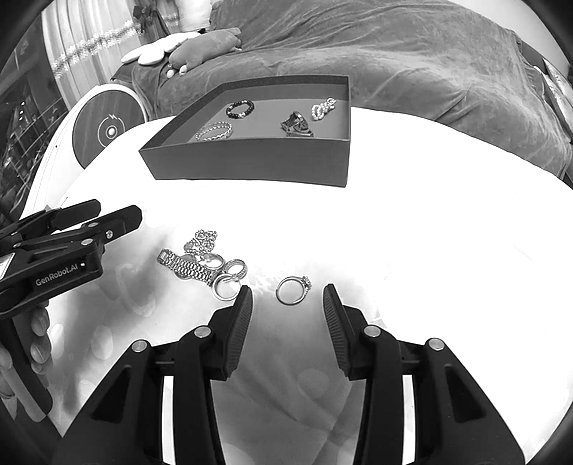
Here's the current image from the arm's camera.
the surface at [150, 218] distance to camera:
207 mm.
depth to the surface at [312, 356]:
117 mm.
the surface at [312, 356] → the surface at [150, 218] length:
208 mm.
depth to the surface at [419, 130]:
243 mm.
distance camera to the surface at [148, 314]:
143 mm.
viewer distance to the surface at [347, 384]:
103 mm.
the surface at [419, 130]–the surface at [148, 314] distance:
376 mm.
